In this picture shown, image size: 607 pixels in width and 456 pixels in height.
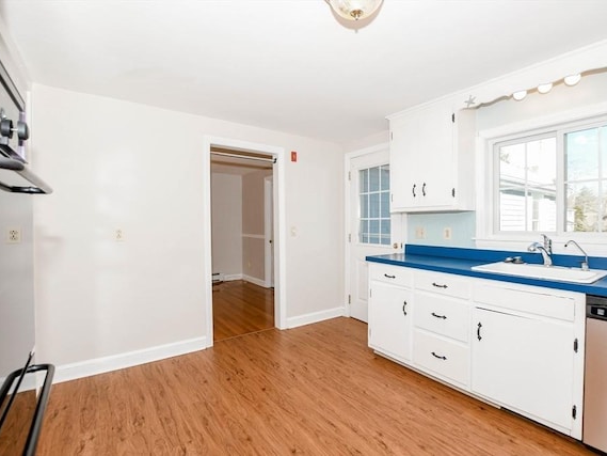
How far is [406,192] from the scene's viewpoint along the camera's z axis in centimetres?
287

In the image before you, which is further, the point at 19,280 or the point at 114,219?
the point at 114,219

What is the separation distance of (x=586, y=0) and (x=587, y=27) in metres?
0.27

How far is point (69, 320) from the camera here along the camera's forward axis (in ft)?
8.32

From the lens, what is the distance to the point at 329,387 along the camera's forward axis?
2.35m

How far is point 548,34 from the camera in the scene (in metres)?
1.70

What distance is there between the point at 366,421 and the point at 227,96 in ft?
8.51

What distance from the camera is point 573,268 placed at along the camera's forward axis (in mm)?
2017

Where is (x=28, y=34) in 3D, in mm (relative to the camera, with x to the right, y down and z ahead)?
(-1516, -1067, 1794)

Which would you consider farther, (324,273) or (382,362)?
(324,273)

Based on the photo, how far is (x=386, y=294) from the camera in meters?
2.73

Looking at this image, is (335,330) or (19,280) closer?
(19,280)

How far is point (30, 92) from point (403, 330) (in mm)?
3393

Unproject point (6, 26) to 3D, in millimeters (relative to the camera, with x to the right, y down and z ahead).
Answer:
(-1548, -1056, 1705)

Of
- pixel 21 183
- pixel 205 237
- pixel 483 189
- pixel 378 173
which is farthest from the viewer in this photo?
pixel 378 173

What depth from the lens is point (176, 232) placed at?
2.99m

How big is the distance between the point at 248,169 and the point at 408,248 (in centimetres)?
391

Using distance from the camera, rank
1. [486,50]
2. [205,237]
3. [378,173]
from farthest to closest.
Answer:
[378,173] > [205,237] > [486,50]

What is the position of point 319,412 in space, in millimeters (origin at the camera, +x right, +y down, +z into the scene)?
(108, 1209, 2044)

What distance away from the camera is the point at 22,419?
2.65ft

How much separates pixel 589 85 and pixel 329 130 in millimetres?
2249

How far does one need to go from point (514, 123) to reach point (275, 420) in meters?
2.77

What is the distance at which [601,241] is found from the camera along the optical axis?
199 centimetres
